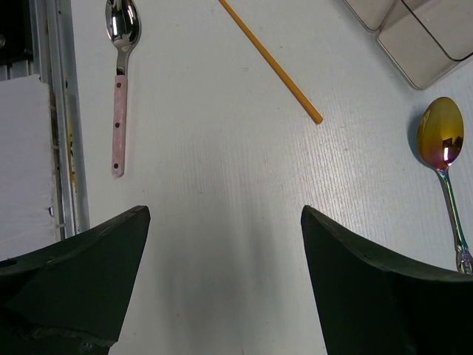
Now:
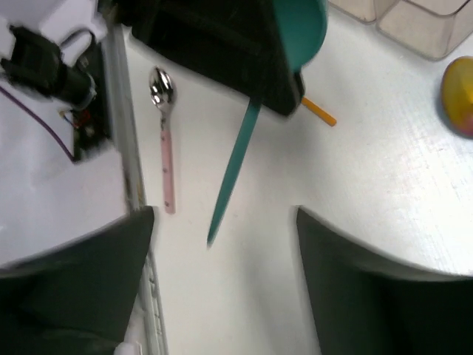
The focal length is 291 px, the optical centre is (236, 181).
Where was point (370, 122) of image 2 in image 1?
[352, 129]
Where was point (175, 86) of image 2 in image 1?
[140, 22]
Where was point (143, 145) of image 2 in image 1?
[85, 83]
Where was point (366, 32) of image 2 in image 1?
[365, 38]
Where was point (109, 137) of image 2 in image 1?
[32, 60]
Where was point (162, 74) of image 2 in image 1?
[129, 3]
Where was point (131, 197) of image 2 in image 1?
[57, 145]
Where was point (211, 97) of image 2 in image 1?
[187, 50]
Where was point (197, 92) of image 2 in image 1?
[170, 38]
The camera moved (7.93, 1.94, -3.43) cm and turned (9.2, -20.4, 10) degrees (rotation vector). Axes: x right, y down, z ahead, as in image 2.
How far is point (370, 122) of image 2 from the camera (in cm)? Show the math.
Same point in image 1: (352, 129)
Lens distortion: small
Corrected for the turn = (352, 129) rotated by (-9.2, 20.4, -10) degrees = (483, 136)
Disparity in x = 483 − 370 = 113 px
Pixels from centre = 483 − 236 = 247 px
Depth = (focal length × move right − pixels from centre × move ahead) ÷ disparity = (291 × 7.93 − 247 × (-3.43)) ÷ 113 = (2307.63 − (-847.21)) ÷ 113 = 3154.84 ÷ 113 = 27.9 cm
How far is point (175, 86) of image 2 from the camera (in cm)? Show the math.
Same point in image 1: (140, 22)
Lens distortion: small
Corrected for the turn = (140, 22) rotated by (-9.2, 20.4, -10) degrees = (230, 94)
Disparity in x = 230 − 175 = 55 px
Pixels from centre = 230 − 236 = -6 px
Depth = (focal length × move right − pixels from centre × move ahead) ÷ disparity = (291 × 7.93 − (-6) × (-3.43)) ÷ 55 = (2307.63 − 20.58) ÷ 55 = 2287.05 ÷ 55 = 41.6 cm
